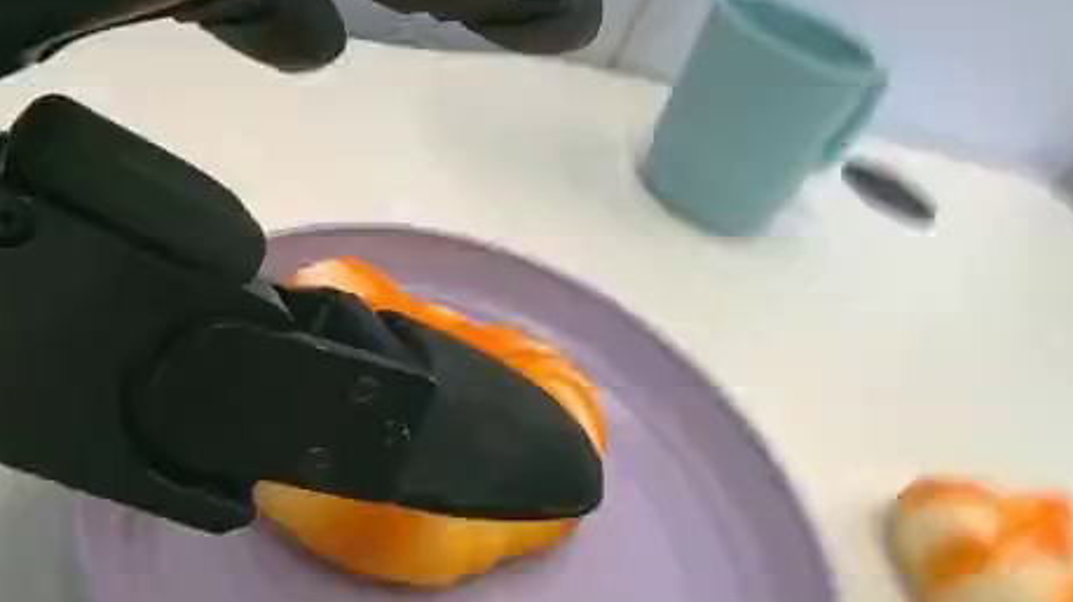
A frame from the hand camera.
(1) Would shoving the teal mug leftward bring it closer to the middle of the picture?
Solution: Yes
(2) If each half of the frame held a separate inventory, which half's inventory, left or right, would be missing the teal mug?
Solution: Left
